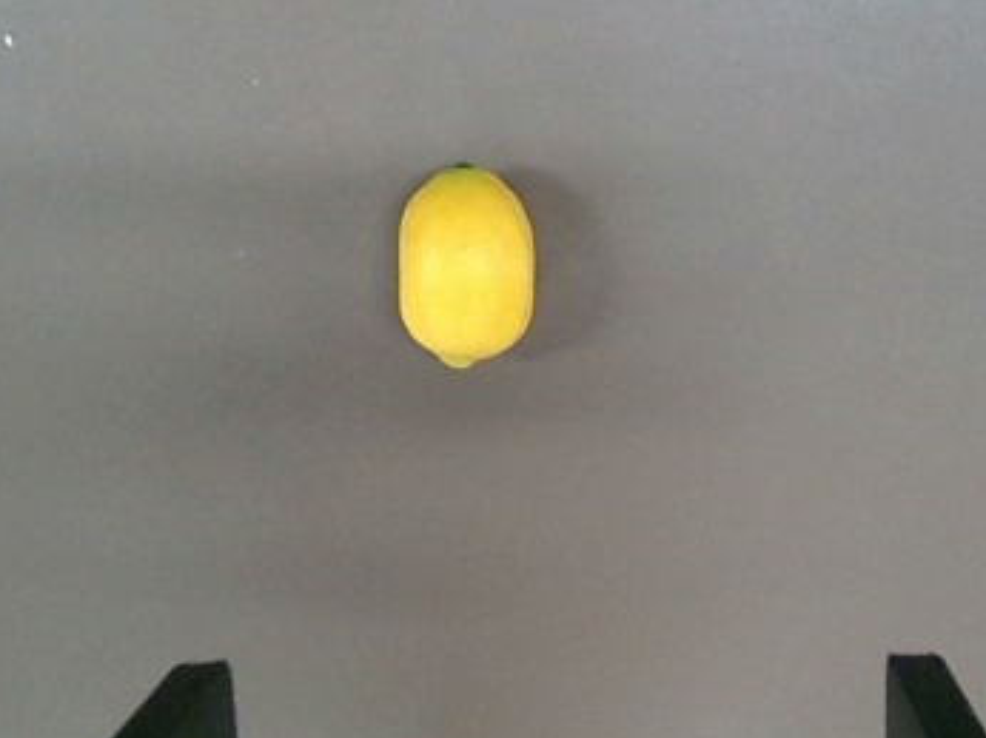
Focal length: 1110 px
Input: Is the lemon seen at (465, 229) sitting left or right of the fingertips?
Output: left
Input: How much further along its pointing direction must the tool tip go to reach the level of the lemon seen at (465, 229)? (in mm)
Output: 308 mm
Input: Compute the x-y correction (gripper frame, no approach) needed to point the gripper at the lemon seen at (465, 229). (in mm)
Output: left 57 mm, up 44 mm
